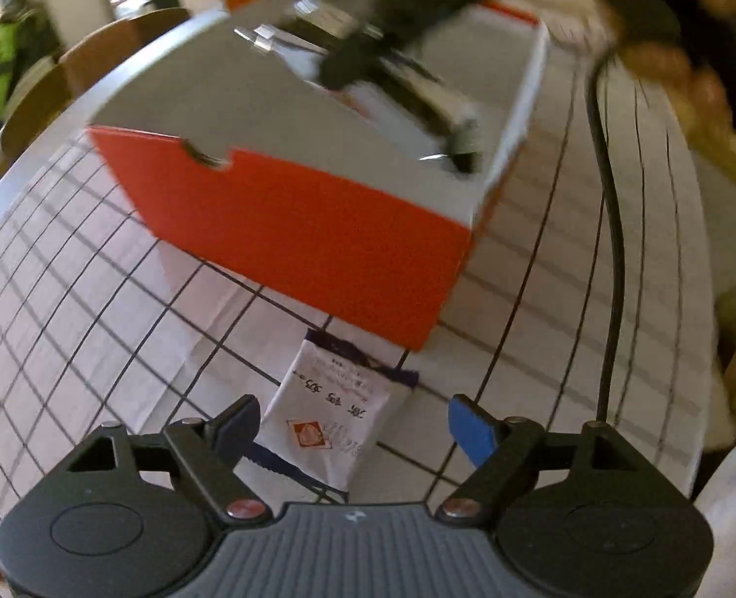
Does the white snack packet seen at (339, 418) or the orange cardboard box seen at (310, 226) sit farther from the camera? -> white snack packet
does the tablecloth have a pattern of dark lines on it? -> yes, it has dark lines crossing in a grid.
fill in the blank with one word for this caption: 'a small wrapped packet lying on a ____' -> table
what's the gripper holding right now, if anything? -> nothing, it's empty
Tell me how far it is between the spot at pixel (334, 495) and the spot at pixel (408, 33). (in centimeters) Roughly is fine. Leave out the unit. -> 20
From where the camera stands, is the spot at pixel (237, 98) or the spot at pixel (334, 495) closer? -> spot at pixel (334, 495)
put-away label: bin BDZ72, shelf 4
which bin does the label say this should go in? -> bin BDZ72
